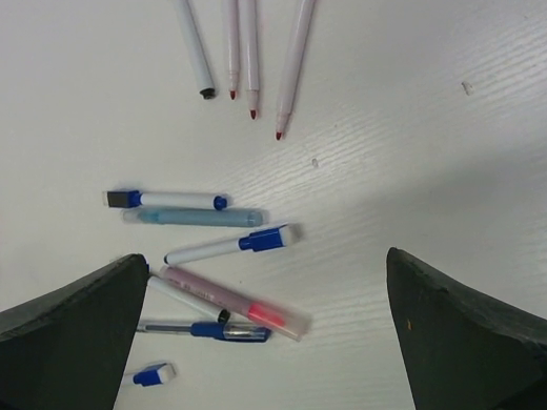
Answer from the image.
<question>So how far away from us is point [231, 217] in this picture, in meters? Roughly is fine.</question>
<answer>About 0.27 m from the camera.</answer>
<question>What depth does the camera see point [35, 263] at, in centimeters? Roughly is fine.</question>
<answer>I'd estimate 40 cm.</answer>
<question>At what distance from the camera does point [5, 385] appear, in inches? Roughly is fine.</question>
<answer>Around 3 in.</answer>
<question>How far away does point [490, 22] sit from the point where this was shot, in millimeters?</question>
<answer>Close to 197 mm.</answer>
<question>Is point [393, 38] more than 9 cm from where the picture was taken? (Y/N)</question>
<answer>Y.</answer>
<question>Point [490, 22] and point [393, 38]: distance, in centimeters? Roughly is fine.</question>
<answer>approx 5 cm</answer>
